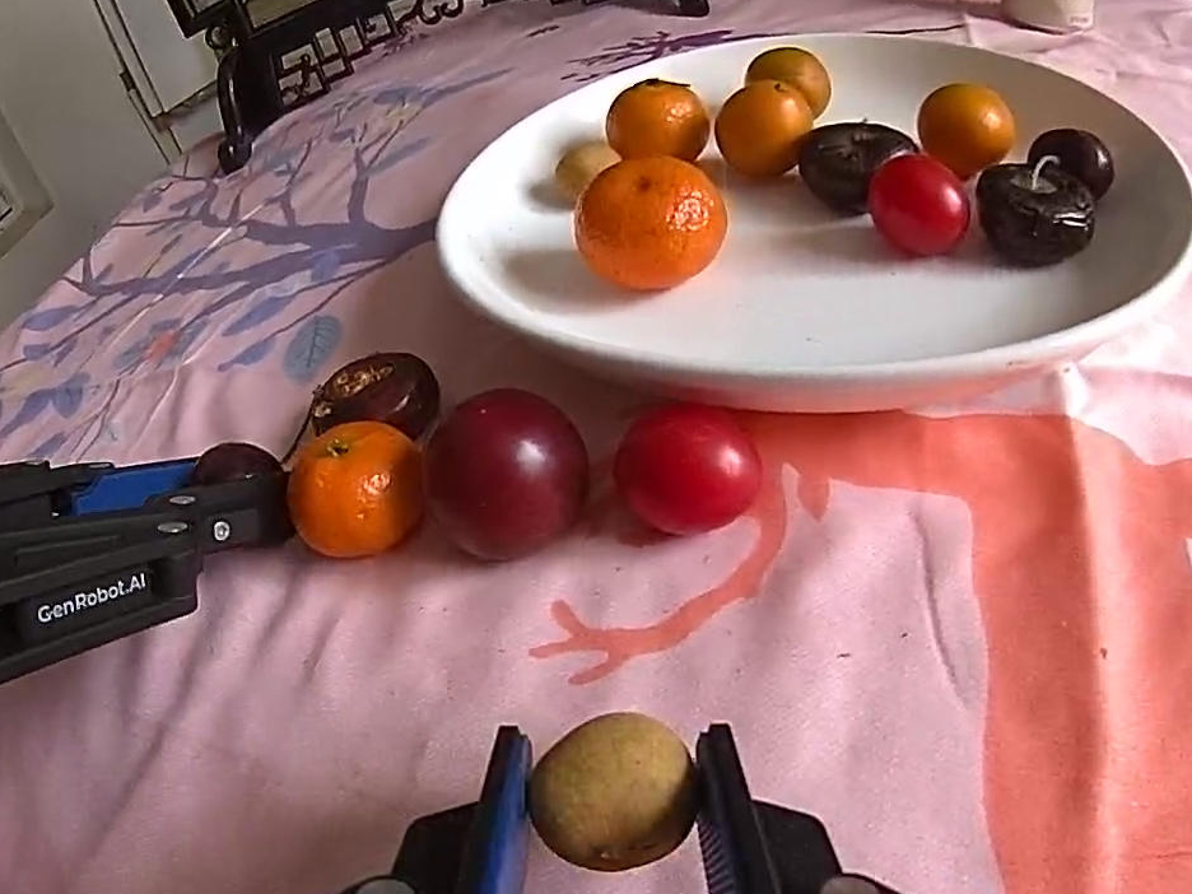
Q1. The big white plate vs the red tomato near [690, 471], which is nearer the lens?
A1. The red tomato

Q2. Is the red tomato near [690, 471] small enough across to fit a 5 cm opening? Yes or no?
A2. Yes

